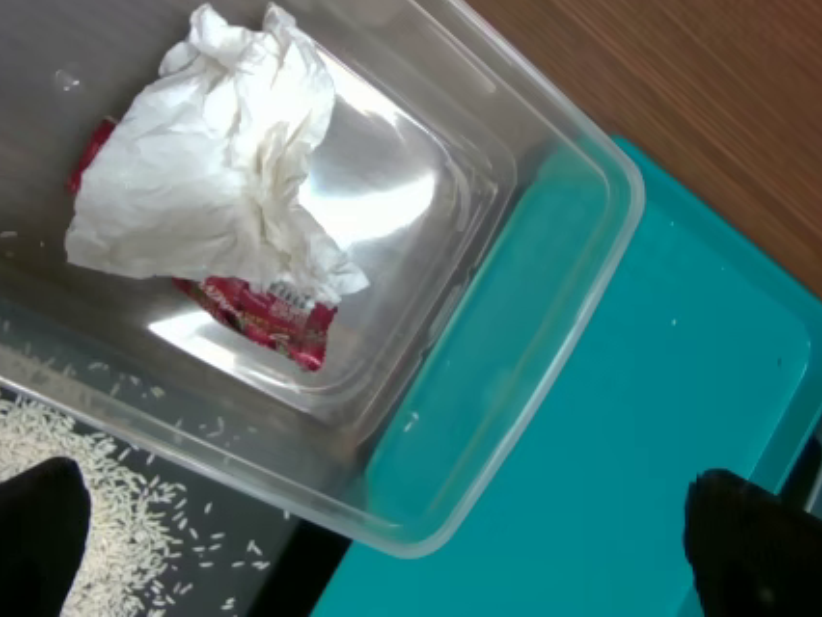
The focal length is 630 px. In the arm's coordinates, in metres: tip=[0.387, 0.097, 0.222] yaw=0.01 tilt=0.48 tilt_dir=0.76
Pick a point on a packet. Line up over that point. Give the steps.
Packet: pixel (276, 309)
Spot straight below the gripper: (236, 294)
Error right in the picture: about 0.018 m
Error up in the picture: about -0.008 m
Picture right, in the arm's axes = (cos(yaw), sin(yaw)) = (cos(0.01), sin(0.01)) = (1.000, 0.010)
Picture up, in the arm's axes = (-sin(yaw), cos(yaw)) = (-0.010, 1.000)
Move = error right * picture right + error up * picture up = 0.018 * (1.000, 0.010) + (-0.008) * (-0.010, 1.000) = (0.018, -0.008) m
Goal = tip + move = (0.387, 0.097) + (0.018, -0.008) = (0.405, 0.089) m
Length of the move = sqrt(0.018^2 + (-0.008)^2) = 0.01970 m
Lined up before the move (within 0.02 m)? 0.01970 < 0.02, so yes
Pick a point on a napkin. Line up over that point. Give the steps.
Napkin: pixel (224, 153)
Spot straight below the gripper: (236, 294)
Error right in the picture: about -0.002 m
Error up in the picture: about 0.059 m
Picture right, in the arm's axes = (cos(yaw), sin(yaw)) = (cos(0.01), sin(0.01)) = (1.000, 0.010)
Picture up, in the arm's axes = (-sin(yaw), cos(yaw)) = (-0.010, 1.000)
Move = error right * picture right + error up * picture up = -0.002 * (1.000, 0.010) + 0.059 * (-0.010, 1.000) = (-0.003, 0.059) m
Goal = tip + move = (0.387, 0.097) + (-0.003, 0.059) = (0.384, 0.156) m
Length of the move = sqrt((-0.003)^2 + 0.059^2) = 0.059 m
Lined up before the move (within 0.02 m)? 0.059 >= 0.02, so no
